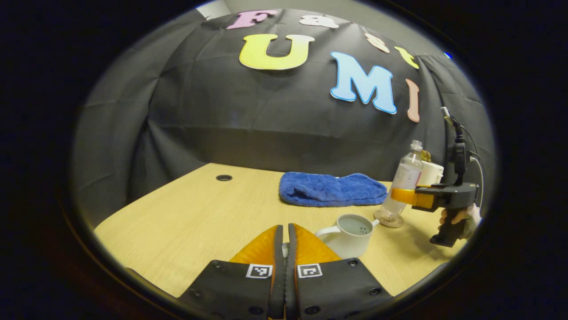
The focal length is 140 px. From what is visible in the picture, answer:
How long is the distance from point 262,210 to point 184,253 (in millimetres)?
209

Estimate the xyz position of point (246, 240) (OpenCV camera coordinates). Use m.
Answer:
(-0.065, 0.149, 0.204)

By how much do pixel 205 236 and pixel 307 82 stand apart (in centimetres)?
67.1

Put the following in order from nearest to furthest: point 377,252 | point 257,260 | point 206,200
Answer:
point 257,260
point 377,252
point 206,200

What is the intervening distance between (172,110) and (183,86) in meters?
0.136

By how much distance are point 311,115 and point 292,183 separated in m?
0.331

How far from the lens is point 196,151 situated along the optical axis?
567mm

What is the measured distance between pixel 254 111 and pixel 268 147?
0.177 meters

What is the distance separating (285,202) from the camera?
0.362m

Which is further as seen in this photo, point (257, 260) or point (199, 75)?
point (199, 75)

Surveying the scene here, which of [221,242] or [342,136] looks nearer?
[221,242]

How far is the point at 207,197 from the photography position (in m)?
0.326

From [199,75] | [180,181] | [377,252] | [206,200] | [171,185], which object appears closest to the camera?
[377,252]

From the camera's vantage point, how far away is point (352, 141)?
22.39 inches

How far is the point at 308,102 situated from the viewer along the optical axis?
531 millimetres

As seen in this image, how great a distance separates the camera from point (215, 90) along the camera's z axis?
0.478 m

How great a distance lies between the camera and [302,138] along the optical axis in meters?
0.567

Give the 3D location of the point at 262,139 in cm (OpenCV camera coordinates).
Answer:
(-8.8, -10.9, 56.8)

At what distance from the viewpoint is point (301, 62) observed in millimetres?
461

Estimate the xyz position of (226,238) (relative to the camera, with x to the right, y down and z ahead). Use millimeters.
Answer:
(-99, 147, 198)

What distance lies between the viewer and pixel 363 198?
1.221 feet

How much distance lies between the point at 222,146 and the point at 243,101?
237mm
